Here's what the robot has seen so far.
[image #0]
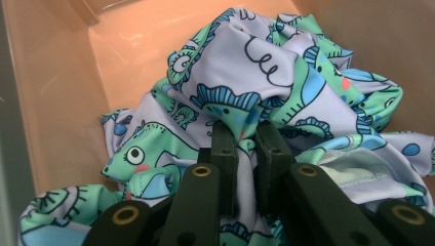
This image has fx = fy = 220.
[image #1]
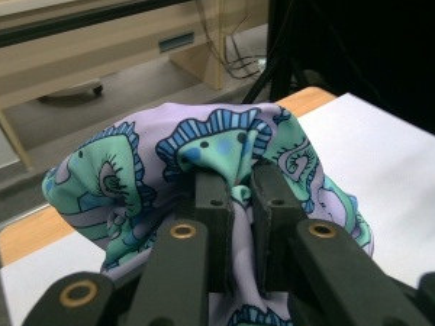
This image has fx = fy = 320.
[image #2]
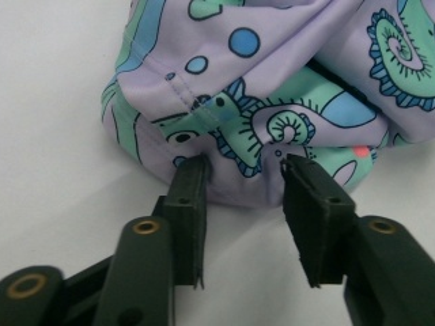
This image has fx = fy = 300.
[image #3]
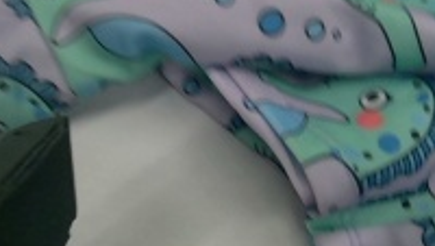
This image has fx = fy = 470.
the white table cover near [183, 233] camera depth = 5.7 in
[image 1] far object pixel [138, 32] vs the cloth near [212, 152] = pixel [138, 32]
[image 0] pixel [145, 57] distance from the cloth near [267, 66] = 5.2 in
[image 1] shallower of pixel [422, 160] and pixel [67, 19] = pixel [422, 160]
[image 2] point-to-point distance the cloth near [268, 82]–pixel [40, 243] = 3.6 in
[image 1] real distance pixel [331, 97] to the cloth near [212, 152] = 31.2 in
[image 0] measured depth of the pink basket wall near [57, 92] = 4.4 in
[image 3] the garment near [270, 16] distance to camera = 6.4 in
